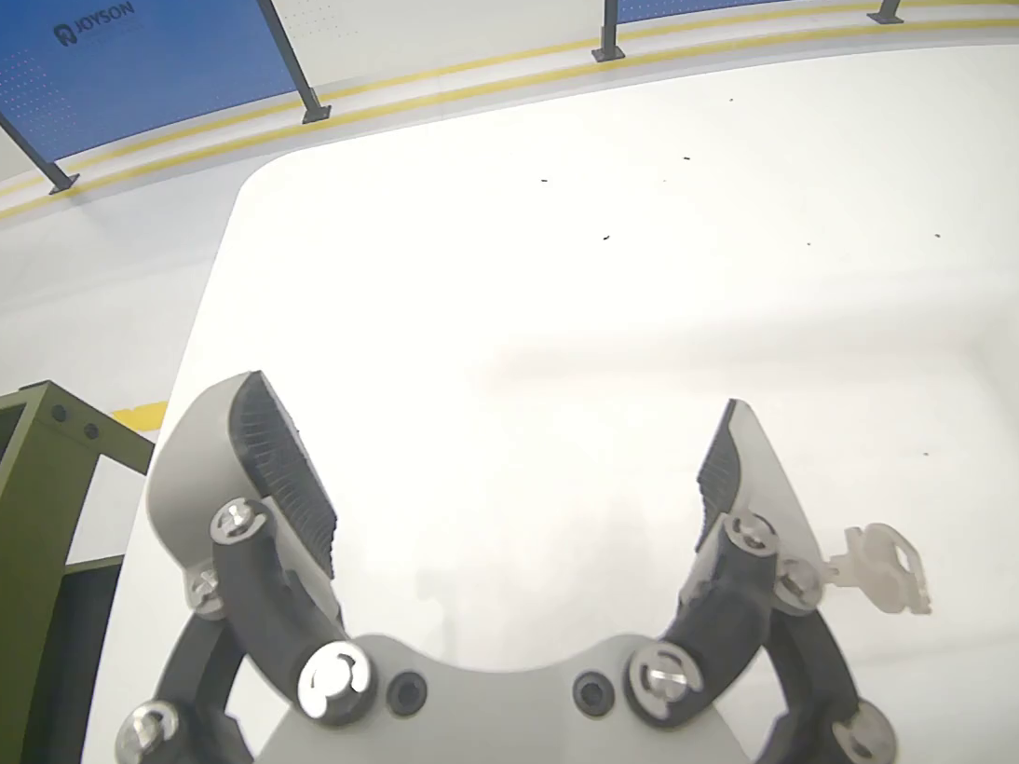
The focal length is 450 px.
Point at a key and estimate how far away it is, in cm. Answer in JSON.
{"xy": [880, 568], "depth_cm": 14.6}
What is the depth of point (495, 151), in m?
0.352
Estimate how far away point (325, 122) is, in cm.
216.1
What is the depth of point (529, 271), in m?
0.272
